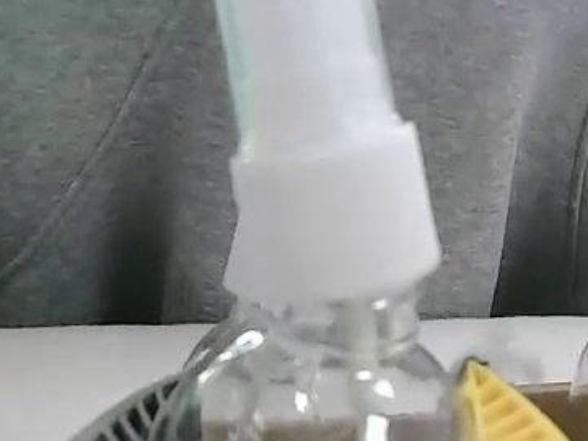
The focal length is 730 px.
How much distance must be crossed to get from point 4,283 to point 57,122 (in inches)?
4.04

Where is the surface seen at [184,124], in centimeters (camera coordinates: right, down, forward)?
(-5.5, -4.8, 37.1)

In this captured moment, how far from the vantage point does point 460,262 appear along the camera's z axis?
384mm

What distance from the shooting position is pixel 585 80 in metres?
0.381

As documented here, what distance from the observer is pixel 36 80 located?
0.368 metres

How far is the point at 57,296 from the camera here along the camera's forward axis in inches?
16.17

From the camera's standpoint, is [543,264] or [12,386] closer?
[12,386]

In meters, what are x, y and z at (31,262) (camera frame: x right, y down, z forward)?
(-0.146, 0.024, 0.407)

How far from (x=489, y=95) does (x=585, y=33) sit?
0.057m

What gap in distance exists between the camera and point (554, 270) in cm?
44.6

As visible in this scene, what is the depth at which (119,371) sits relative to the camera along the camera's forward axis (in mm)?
329

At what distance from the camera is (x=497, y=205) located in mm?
383

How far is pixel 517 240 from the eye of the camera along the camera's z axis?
0.431 meters

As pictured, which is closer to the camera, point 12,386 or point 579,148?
point 12,386

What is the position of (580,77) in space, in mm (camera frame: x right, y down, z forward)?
(146, -73, 379)

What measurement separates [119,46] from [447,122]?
0.533 ft

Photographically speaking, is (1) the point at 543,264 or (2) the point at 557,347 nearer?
(2) the point at 557,347

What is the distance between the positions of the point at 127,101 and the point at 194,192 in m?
0.057

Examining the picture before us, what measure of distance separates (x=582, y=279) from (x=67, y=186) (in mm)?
304

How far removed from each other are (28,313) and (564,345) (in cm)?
28.6

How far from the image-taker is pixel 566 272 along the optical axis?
44.7 centimetres
